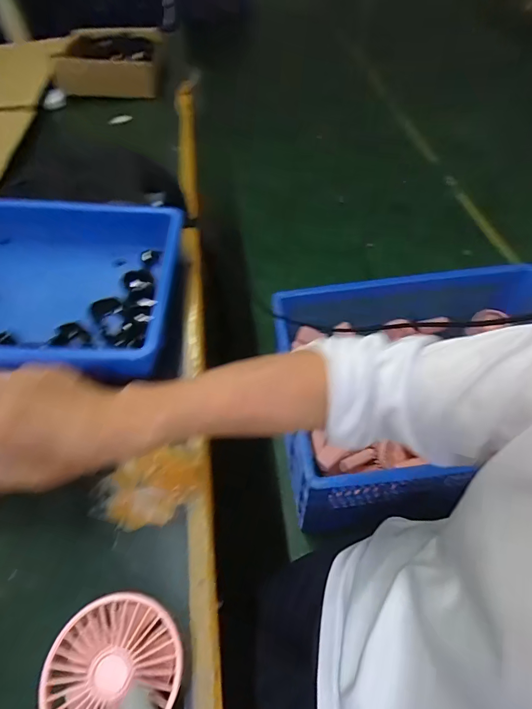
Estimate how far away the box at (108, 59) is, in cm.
82.8
